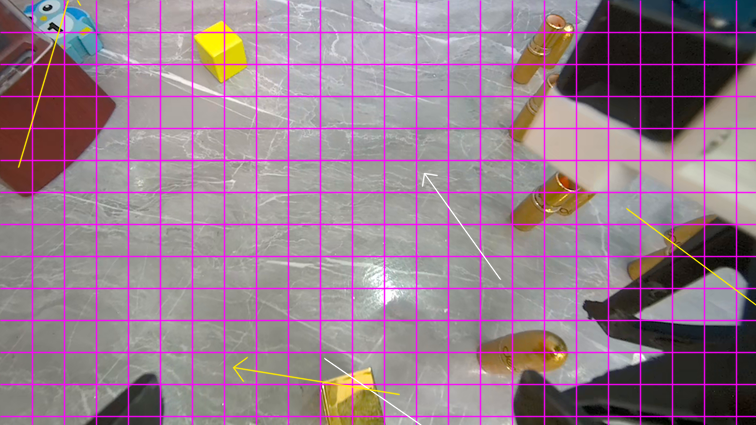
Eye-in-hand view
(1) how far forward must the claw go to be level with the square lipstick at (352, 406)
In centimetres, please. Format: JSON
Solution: {"estimate_cm": 3.4}
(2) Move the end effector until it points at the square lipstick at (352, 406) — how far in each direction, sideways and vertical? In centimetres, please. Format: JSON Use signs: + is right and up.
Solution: {"right_cm": 0.5, "up_cm": -5.7}
